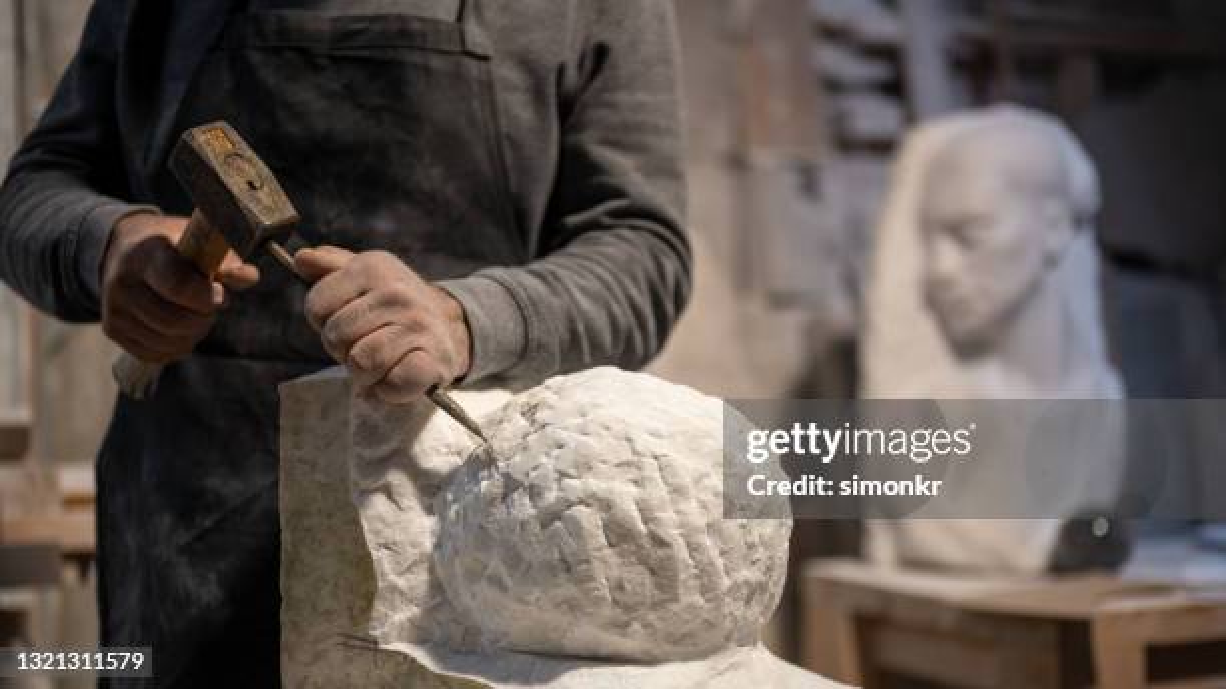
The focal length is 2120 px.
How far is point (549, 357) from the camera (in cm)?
125.7
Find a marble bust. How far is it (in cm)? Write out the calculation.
Location: (990, 307)
Opposite edges: (990, 111), (994, 567)
Size in pixels = √((994 - 990)² + (567 - 111)²) = 456 px
True size ≈ 59.4 cm
Depth = focal length × true size / size in pixels = 2120 × 59.4 / 456 = 276.2 cm
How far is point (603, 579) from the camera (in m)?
1.135
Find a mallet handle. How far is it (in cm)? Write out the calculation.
Location: (207, 265)
Opposite edges: (125, 393), (211, 227)
Size in pixels = √((211 - 125)² + (393 - 227)²) = 187 px
True size ≈ 10.7 cm
Depth = focal length × true size / size in pixels = 2120 × 10.7 / 187 = 121.3 cm
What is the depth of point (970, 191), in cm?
272.4
